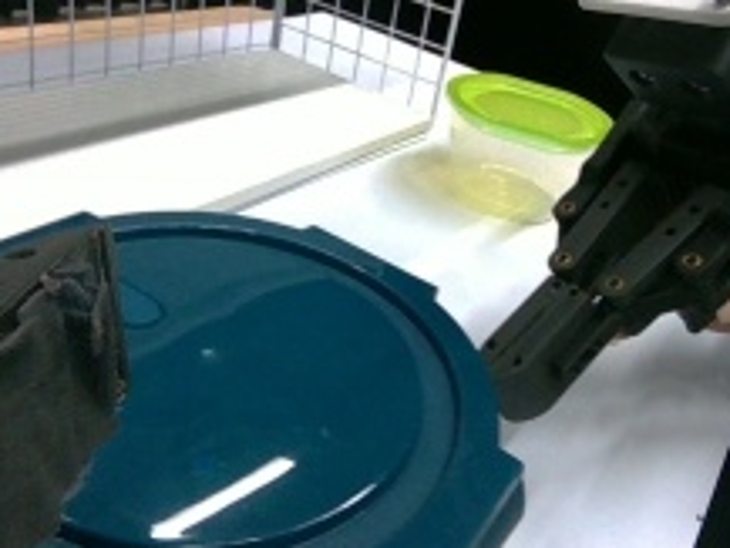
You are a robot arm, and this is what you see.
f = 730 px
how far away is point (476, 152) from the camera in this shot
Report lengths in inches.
16
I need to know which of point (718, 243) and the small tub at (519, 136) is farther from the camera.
small tub at (519, 136)
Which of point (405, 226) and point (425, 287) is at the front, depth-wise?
point (425, 287)
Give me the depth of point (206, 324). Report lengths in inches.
8
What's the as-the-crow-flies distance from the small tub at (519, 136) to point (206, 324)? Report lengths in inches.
10
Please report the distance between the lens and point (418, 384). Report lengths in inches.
8
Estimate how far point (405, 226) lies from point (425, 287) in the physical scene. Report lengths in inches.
7
